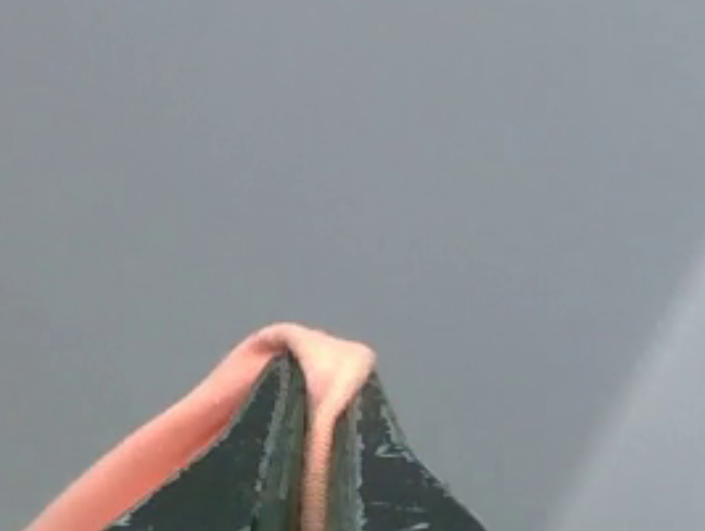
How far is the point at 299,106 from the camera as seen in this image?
628 millimetres

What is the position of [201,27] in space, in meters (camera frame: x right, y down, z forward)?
(-0.082, -0.130, 0.565)

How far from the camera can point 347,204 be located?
2.274 feet

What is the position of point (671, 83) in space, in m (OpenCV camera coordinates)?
(0.248, -0.141, 0.794)

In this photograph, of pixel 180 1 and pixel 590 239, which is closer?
pixel 180 1

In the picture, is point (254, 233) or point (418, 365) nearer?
point (254, 233)

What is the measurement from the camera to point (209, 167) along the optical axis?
24.35 inches

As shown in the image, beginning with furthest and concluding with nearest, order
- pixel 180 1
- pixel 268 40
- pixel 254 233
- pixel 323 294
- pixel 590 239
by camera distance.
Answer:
pixel 590 239 → pixel 323 294 → pixel 254 233 → pixel 268 40 → pixel 180 1

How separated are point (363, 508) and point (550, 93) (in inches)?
26.42

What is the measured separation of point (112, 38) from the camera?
1.777 ft

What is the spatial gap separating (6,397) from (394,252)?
0.278 m

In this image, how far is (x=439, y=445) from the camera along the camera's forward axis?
0.904 meters

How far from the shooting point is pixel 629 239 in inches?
34.64

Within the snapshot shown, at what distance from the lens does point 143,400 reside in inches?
27.40

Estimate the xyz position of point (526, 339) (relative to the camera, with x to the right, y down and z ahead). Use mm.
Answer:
(149, 63, 881)

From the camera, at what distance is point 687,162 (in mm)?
861

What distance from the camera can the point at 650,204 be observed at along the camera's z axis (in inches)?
34.19

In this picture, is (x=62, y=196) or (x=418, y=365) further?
(x=418, y=365)

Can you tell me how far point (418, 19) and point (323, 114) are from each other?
0.083 m

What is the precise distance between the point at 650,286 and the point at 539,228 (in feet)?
0.604

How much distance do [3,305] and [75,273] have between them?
4.4 cm

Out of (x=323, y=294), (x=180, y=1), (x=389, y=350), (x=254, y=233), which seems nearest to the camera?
(x=180, y=1)

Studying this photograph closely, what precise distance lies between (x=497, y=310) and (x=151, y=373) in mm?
296
